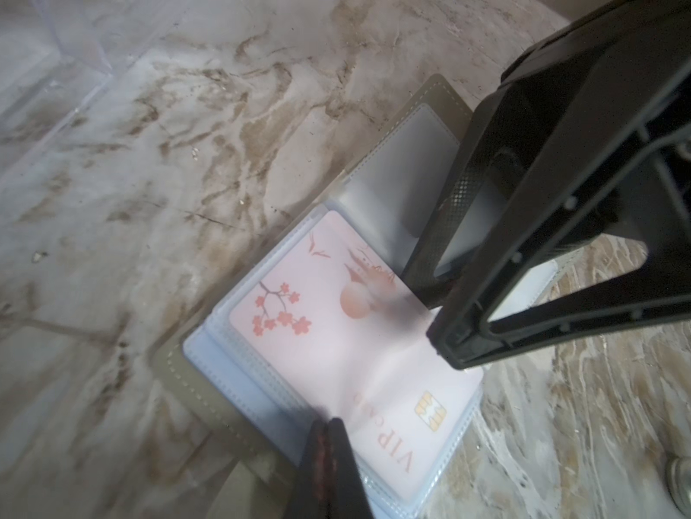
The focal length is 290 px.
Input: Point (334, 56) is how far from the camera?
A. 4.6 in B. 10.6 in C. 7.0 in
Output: C. 7.0 in
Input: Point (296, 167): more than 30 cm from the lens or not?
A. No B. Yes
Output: A. No
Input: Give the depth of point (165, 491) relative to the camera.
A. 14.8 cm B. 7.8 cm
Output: B. 7.8 cm
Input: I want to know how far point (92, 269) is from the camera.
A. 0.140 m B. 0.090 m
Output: B. 0.090 m
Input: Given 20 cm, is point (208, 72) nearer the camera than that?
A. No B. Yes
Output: B. Yes
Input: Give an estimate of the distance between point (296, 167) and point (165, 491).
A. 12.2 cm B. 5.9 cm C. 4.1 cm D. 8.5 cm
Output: A. 12.2 cm
